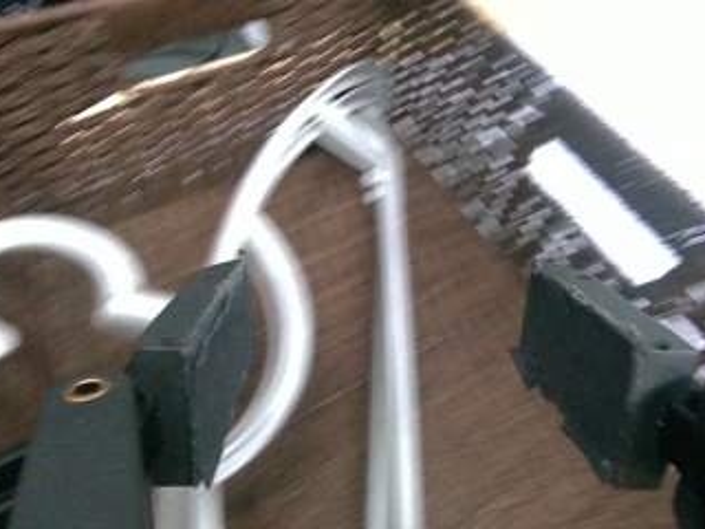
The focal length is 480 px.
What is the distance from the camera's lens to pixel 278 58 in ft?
0.965

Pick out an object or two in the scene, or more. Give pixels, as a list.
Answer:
- basket hanger (391, 263)

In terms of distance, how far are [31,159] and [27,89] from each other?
0.042m

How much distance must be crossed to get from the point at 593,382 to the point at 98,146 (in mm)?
286

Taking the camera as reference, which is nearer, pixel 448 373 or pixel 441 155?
pixel 448 373

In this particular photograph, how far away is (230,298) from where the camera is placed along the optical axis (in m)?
0.087

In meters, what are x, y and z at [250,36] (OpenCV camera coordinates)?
(-0.066, -0.147, 0.306)

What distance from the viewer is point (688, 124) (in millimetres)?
384

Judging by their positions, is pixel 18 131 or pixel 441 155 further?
pixel 441 155

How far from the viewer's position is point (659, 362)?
0.069 meters

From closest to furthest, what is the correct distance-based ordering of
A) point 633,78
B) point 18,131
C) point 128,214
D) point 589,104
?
point 589,104, point 18,131, point 128,214, point 633,78

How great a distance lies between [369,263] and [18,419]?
186 mm

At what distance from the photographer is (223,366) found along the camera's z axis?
83 millimetres

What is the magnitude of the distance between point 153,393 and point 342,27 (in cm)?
28.6

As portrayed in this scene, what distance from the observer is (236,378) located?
89mm

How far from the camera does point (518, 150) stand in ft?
0.830

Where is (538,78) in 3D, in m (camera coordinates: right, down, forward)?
(0.087, -0.087, 0.224)

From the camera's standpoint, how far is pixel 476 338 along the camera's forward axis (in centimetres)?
26.7
